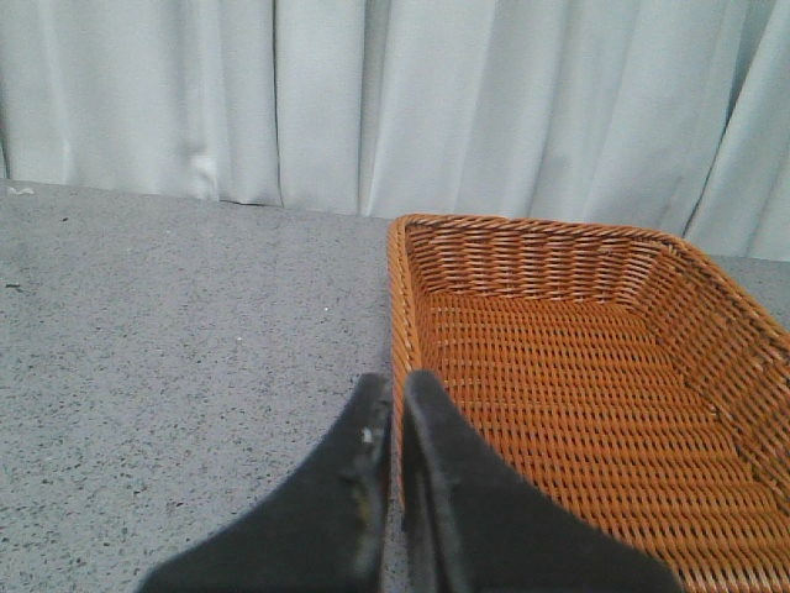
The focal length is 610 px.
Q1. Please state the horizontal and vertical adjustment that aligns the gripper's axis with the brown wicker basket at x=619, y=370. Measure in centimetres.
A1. 15.4 centimetres to the right, then 13.4 centimetres down.

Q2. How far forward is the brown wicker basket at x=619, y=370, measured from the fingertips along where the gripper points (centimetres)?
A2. About 26.3 centimetres.

